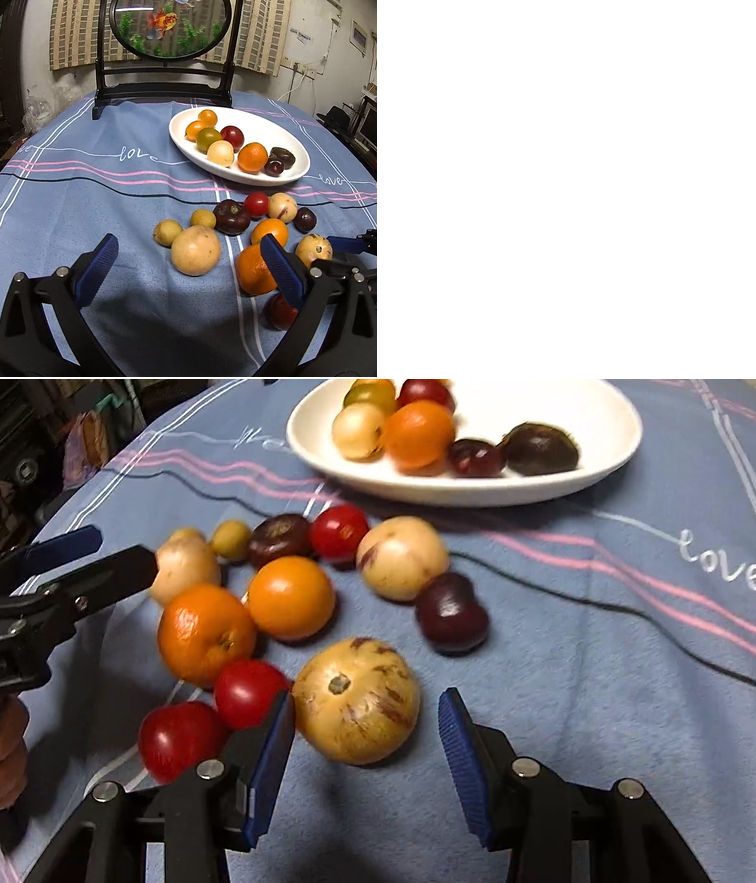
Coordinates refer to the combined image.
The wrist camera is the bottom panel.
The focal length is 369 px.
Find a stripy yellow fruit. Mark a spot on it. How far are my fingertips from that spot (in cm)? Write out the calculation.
Where the fingertips would meet: at (372, 706), depth ≈ 12.9 cm
Stripy yellow fruit: at (356, 699), depth ≈ 11.3 cm
Forward = object depth - fingertip depth = 11.3 - 12.9 = -1.6 cm
Right of the fingertips ≈ -0.5 cm
Down from the fingertips ≈ -0.7 cm
Distance = √(forward² + right² + down²) = √((-1.6)² + (-0.5)² + (-0.7)²) = 1.8 cm
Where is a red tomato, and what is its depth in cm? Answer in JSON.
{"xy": [248, 693], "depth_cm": 12.9}
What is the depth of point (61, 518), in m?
0.320
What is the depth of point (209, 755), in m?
0.118
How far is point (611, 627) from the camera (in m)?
0.131
